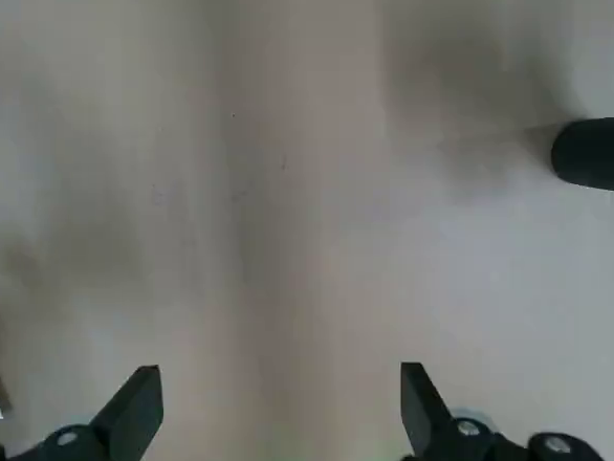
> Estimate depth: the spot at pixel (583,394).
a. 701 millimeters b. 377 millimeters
a.
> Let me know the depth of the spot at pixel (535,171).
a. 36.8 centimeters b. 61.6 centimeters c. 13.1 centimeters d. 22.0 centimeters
b.
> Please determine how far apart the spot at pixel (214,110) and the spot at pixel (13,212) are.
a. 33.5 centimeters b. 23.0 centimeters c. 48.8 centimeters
a.
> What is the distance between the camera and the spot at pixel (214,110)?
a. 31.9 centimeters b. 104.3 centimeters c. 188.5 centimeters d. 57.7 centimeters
d.
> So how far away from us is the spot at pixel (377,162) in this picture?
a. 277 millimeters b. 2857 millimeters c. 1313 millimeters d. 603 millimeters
d.
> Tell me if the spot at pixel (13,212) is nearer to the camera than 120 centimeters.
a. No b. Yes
b.
